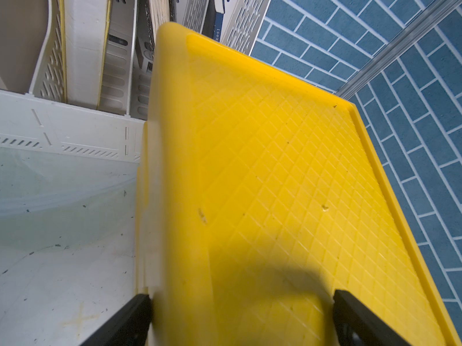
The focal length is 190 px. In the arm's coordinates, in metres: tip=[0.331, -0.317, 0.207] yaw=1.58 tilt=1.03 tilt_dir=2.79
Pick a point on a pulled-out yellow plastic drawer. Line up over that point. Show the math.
Pulled-out yellow plastic drawer: at (278, 224)
Spot straight below the gripper: (240, 295)
Error right in the image ≈ 0.007 m
Error up in the image ≈ 0.028 m
Image right, in the arm's axes = (cos(yaw), sin(yaw)) = (cos(1.58), sin(1.58)) = (-0.009, 1.000)
Image up, in the arm's axes = (-sin(yaw), cos(yaw)) = (-1.000, -0.009)
Move = error right × image right + error up × image up = 0.007 × (-0.009, 1.000) + 0.028 × (-1.000, -0.009) = (-0.028, 0.007) m
Goal = tip + move = (0.331, -0.317) + (-0.028, 0.007) = (0.303, -0.310) m
Length of the move = √((-0.028)² + 0.007²) = 0.029 m
Already lined up (within 0.02 m)? 0.029 ≥ 0.02, so no
